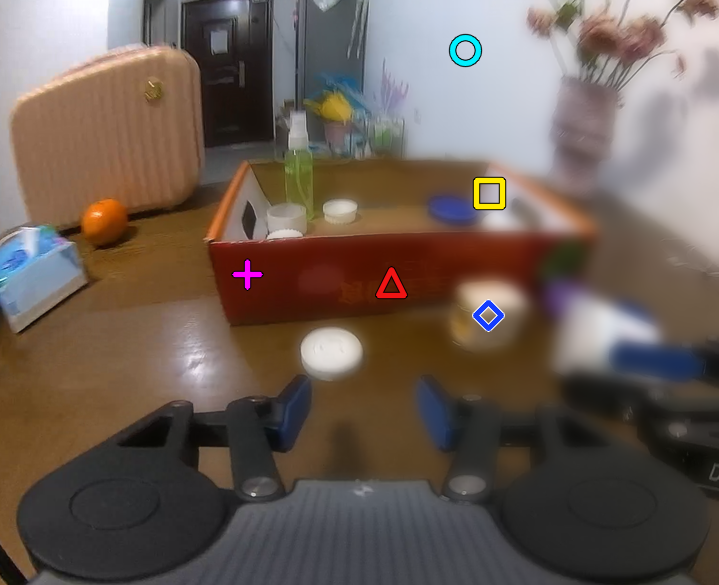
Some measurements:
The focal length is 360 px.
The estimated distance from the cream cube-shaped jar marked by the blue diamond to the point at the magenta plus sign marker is 6.5 inches.
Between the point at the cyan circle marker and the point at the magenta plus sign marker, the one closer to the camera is the point at the magenta plus sign marker.
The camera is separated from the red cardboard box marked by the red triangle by 10.2 inches.
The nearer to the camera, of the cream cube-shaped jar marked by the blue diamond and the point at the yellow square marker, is the cream cube-shaped jar marked by the blue diamond.
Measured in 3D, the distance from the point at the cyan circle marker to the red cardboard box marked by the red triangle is 56.7 inches.
